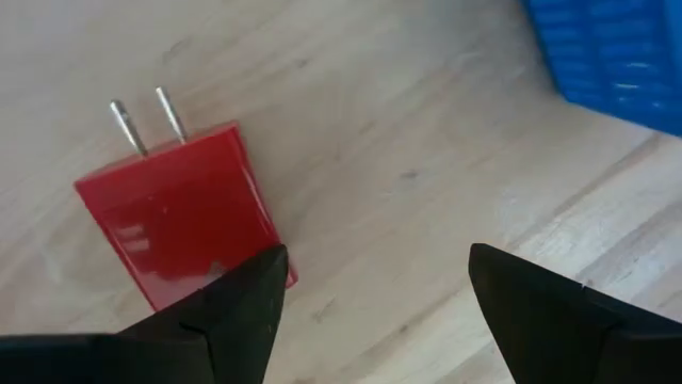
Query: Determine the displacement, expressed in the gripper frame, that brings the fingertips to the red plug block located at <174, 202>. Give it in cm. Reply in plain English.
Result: That's 6.5 centimetres left, 1.6 centimetres up and 0.6 centimetres forward.
